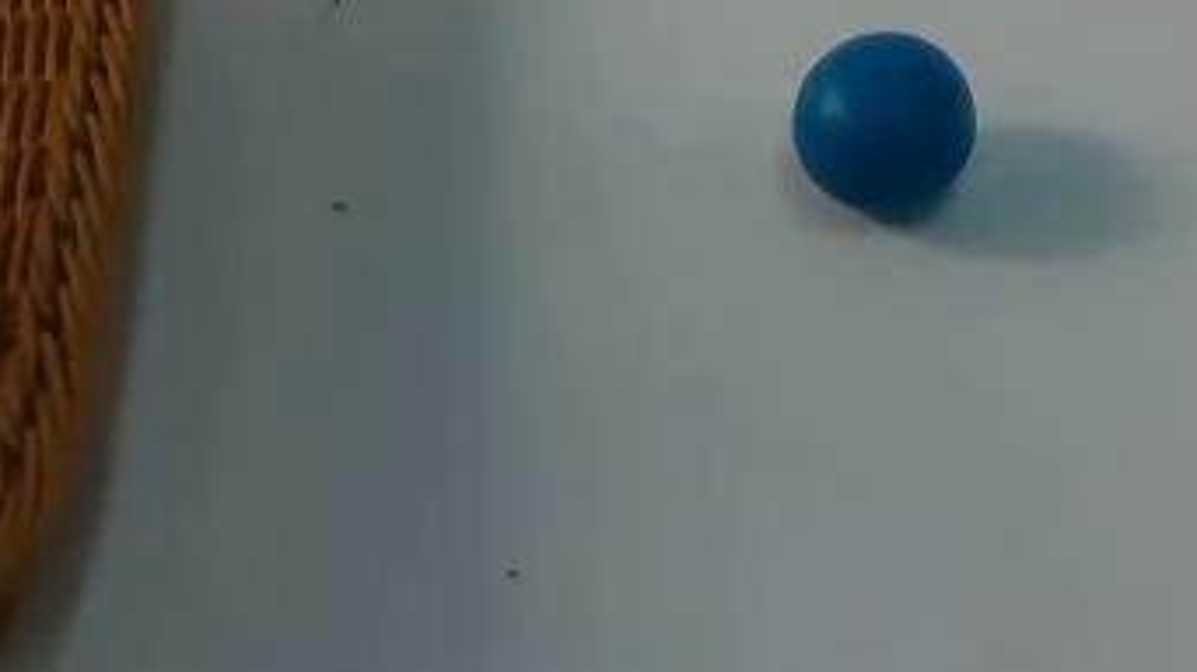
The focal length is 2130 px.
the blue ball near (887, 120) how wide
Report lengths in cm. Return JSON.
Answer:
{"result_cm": 4.5}
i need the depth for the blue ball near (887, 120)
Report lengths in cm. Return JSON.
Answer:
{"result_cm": 50.7}
